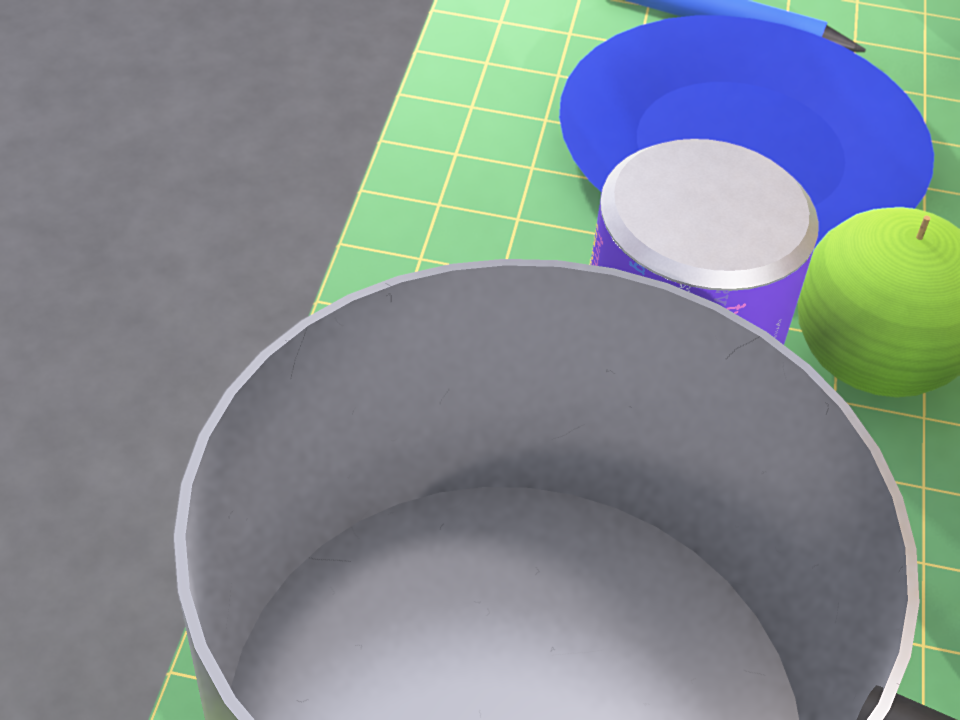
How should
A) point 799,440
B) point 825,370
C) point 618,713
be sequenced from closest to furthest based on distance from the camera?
point 799,440 < point 618,713 < point 825,370

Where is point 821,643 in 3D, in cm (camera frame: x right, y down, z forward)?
(10.8, 9.0, 47.0)

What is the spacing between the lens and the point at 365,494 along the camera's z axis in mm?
524

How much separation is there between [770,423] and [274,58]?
5.956 feet

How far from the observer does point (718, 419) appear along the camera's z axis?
486 mm

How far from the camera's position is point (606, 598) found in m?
0.517

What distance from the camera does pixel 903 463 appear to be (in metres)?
0.572

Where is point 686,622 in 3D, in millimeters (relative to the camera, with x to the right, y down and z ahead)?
(71, 91, 513)

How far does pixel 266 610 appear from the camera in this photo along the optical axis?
1.660 feet

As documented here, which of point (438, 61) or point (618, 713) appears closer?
point (618, 713)

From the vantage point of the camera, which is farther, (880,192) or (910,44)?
(910,44)

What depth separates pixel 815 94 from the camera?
713mm

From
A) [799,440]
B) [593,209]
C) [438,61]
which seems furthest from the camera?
[438,61]

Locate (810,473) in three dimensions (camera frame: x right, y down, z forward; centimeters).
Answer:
(10.2, 3.5, 45.9)

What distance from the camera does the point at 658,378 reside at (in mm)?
490

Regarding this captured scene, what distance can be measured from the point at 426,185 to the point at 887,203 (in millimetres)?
203

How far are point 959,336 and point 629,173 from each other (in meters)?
0.145

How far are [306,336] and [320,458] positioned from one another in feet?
0.197

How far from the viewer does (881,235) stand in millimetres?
558

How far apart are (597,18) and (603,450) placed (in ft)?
1.017

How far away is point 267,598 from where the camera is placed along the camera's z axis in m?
0.506

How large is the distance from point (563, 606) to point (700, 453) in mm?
72
